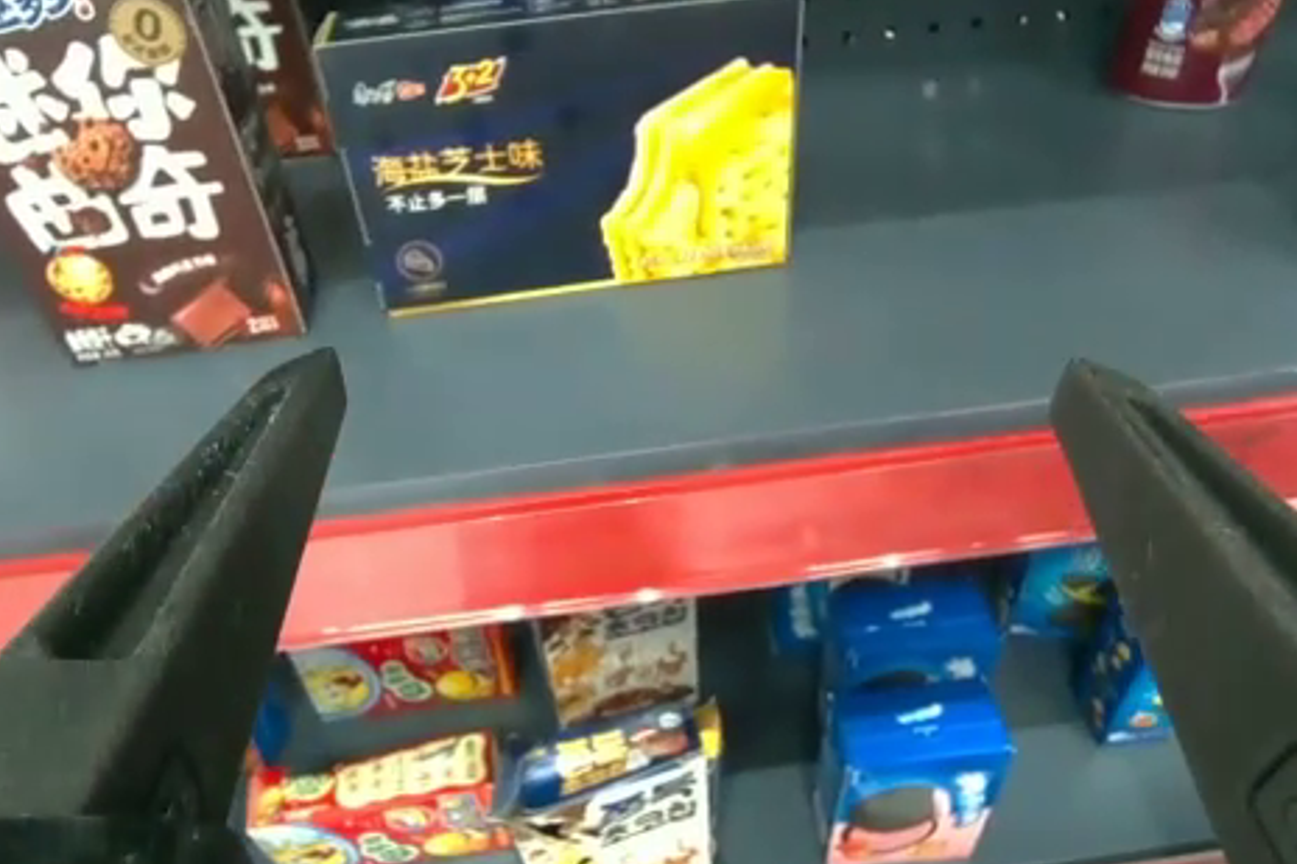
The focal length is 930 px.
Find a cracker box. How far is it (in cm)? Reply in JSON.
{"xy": [571, 146], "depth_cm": 31.8}
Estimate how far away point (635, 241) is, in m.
0.347
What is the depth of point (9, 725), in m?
0.069
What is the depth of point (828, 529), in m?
0.292
